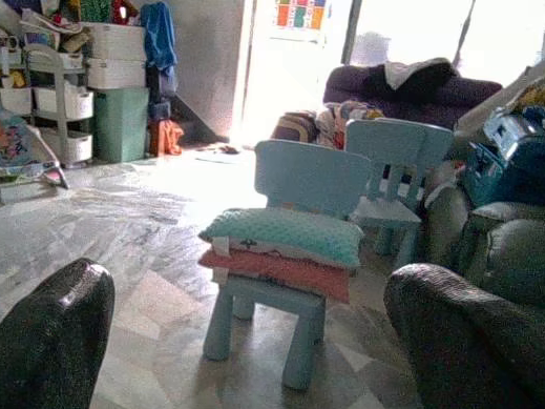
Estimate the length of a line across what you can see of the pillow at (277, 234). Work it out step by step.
Physical size ≈ 41.8 cm
Endpoints: (208, 227), (359, 243)
Apparent size = √((359 − 208)² + (243 − 227)²) = 152 px
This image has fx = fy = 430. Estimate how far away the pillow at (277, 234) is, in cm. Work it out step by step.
Depth = focal length × physical size ÷ apparent size = 430 × 41.8 ÷ 152 = 118.2 cm
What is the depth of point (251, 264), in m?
1.201
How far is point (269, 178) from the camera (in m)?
1.378
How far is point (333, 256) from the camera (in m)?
1.125
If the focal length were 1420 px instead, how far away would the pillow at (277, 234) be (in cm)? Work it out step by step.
Depth = focal length × physical size ÷ apparent size = 1420 × 41.8 ÷ 152 = 390.5 cm
